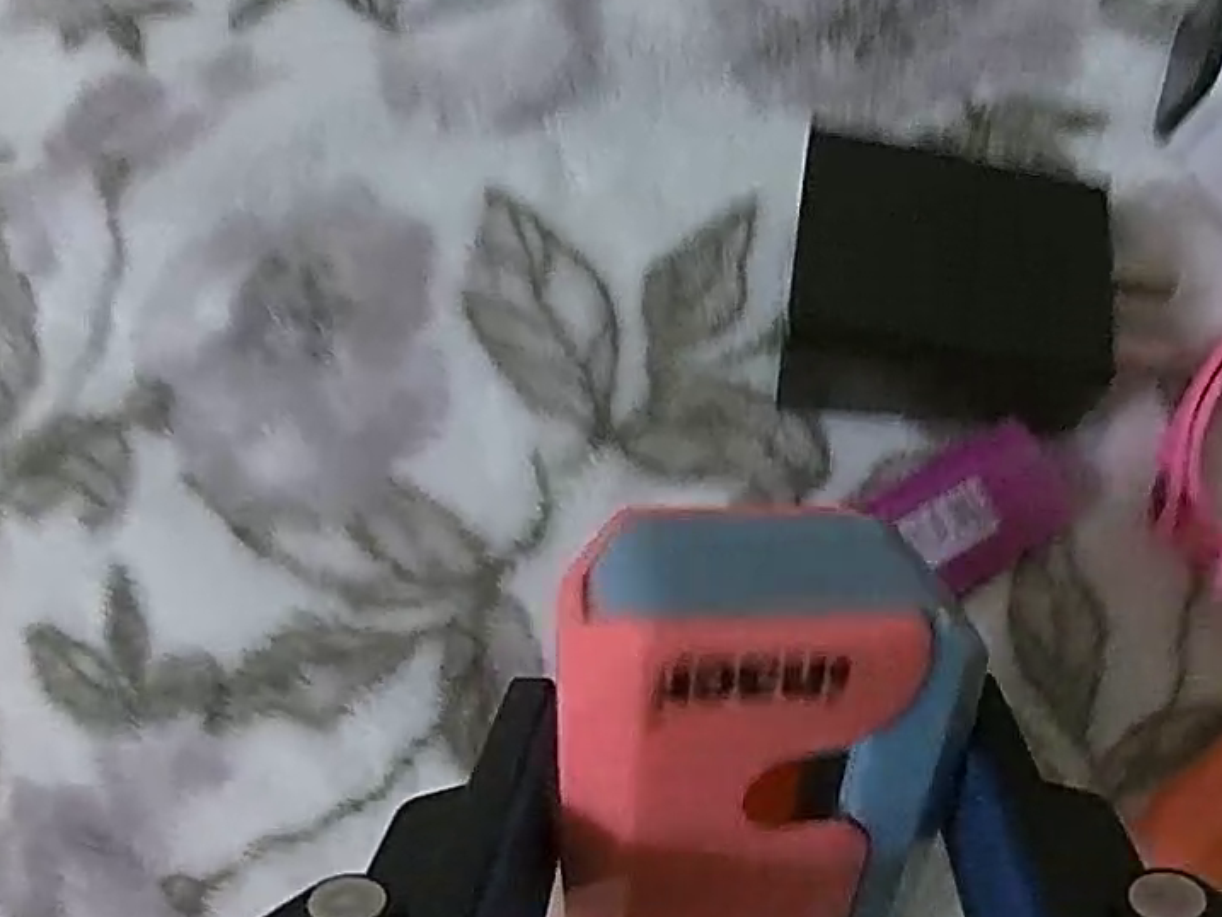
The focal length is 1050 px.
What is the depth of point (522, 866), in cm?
8.7
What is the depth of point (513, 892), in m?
0.08
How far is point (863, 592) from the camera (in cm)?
9.2
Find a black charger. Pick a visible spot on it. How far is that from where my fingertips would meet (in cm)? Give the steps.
Where the fingertips would meet: pixel (740, 710), depth ≈ 13.1 cm
Black charger: pixel (950, 285), depth ≈ 15.4 cm
Forward = object depth - fingertip depth = 15.4 - 13.1 = 2.3 cm
Right of the fingertips ≈ 3.1 cm
Down from the fingertips ≈ -5.8 cm
Straight-line distance = √(forward² + right² + down²) = √(2.3² + 3.1² + (-5.8)²) = 7.0 cm
